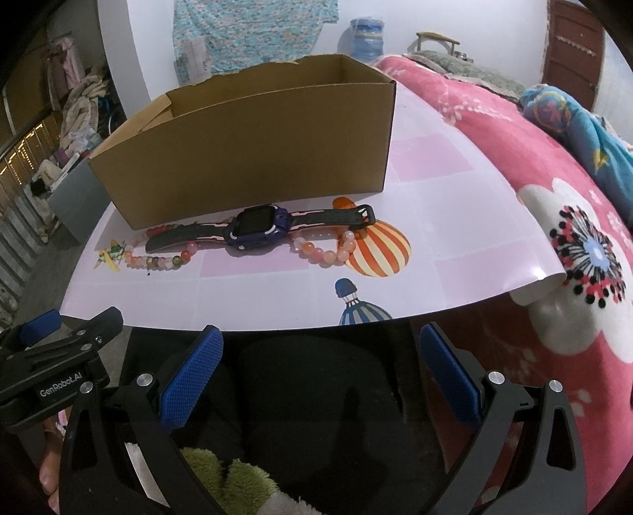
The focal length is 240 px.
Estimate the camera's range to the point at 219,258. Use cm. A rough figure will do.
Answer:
19 cm
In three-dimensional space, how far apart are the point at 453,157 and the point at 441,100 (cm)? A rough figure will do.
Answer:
22 cm
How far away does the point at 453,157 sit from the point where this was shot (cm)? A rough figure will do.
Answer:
24 cm
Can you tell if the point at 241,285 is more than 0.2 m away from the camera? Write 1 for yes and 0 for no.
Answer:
0
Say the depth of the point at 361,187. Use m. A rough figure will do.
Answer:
0.22 m
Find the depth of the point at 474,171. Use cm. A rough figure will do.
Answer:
22 cm
